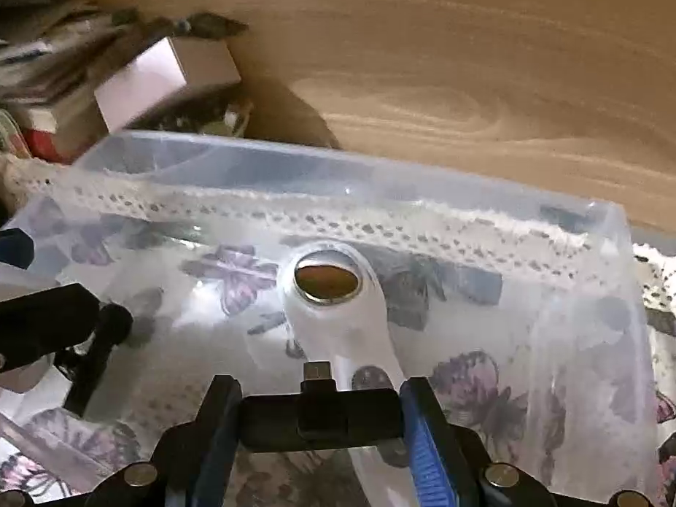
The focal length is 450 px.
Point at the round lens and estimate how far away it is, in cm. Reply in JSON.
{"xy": [329, 279], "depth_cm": 18.3}
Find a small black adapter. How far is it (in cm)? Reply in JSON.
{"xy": [322, 418], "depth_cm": 11.5}
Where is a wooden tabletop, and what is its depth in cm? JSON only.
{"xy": [548, 119], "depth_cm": 24.9}
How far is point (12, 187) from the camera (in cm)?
27.7
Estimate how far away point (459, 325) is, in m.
0.209
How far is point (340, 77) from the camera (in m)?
0.279
